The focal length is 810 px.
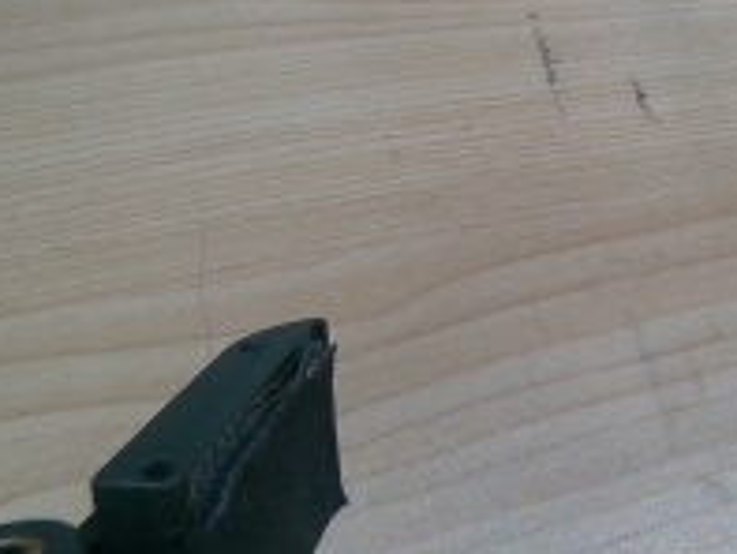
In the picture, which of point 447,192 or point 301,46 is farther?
point 301,46

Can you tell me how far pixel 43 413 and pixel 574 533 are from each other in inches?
4.17

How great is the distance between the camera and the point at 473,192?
191mm

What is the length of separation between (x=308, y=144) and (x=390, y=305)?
0.052 meters

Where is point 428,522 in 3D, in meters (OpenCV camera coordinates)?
(0.011, 0.045, 0.148)

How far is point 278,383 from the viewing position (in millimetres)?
87

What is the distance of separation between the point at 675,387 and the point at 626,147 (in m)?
0.066

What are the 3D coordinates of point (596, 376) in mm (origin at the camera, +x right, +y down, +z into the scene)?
(46, 20, 159)

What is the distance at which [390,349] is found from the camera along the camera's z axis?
0.558 feet

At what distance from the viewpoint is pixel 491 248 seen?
181mm

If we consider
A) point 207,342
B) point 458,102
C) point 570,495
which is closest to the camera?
point 570,495

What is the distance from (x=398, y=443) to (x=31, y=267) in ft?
0.304

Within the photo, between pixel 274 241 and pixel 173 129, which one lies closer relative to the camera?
pixel 274 241

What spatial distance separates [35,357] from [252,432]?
0.378 feet

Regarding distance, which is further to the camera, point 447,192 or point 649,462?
point 447,192

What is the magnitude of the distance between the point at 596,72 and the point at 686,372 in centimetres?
9.0

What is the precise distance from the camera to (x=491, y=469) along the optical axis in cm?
15.1

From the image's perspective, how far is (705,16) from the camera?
21.5 centimetres

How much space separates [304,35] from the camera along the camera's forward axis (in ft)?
0.754

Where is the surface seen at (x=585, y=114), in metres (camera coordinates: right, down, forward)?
(0.054, -0.041, 0.200)

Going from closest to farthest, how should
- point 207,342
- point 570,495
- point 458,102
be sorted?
point 570,495 → point 207,342 → point 458,102

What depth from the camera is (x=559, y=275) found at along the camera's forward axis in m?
0.174

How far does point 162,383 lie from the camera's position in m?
0.173
